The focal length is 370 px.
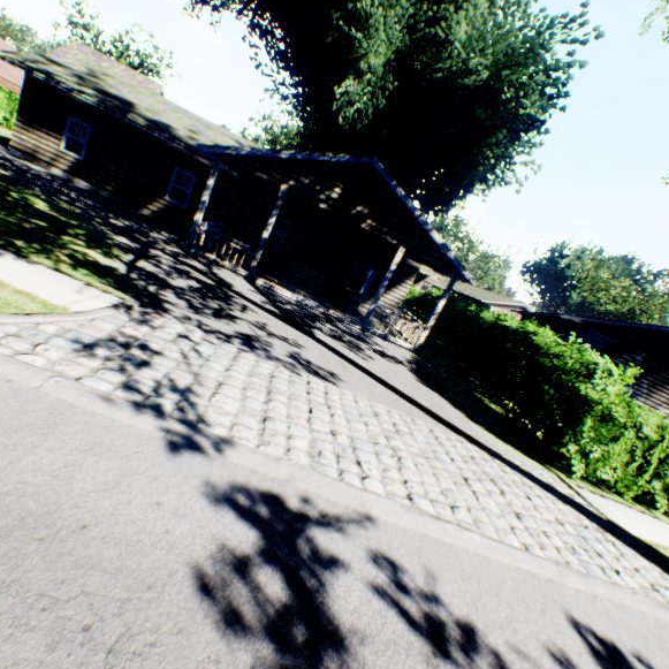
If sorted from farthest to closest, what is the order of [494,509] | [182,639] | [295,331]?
[295,331] → [494,509] → [182,639]

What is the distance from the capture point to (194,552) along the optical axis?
2756mm

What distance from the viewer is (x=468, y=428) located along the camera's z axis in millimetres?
9080

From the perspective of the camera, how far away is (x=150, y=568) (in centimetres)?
250

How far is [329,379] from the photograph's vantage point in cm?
788

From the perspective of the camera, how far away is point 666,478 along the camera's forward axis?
917 centimetres

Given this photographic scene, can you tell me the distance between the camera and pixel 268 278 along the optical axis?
53.0 feet

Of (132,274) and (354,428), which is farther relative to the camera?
(132,274)

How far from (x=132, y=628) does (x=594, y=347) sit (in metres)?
24.4

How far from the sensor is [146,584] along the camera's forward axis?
239cm

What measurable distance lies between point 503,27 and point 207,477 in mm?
25399

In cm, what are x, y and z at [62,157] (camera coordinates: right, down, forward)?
(-1277, -828, 1716)

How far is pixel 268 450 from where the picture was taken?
4407 mm

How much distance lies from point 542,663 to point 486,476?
347 centimetres

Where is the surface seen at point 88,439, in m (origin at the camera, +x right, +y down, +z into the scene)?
(-2.28, 0.97, 3.31)

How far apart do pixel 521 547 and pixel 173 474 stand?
4620 millimetres

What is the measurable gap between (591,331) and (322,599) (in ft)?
75.6

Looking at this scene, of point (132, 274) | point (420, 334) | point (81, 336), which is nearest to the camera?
point (81, 336)

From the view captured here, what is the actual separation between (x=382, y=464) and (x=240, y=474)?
230 cm

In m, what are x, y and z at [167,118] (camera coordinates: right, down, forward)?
(-8.39, -10.80, 18.54)

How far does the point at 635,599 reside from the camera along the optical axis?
16.6 feet

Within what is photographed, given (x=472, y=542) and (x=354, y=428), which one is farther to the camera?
(x=354, y=428)
